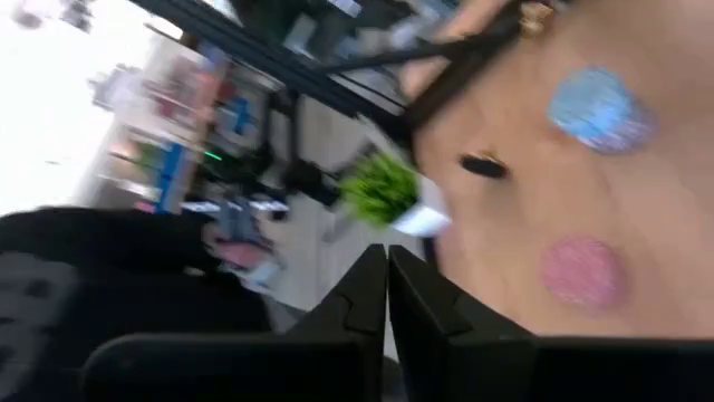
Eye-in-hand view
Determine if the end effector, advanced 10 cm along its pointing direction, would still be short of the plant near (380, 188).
Yes
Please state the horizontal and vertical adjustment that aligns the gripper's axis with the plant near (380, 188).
2.2 cm to the right / 10.1 cm down
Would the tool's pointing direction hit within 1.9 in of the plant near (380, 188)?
No
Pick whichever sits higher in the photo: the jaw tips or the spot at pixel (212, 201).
The spot at pixel (212, 201)
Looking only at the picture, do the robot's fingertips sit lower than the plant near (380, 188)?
Yes
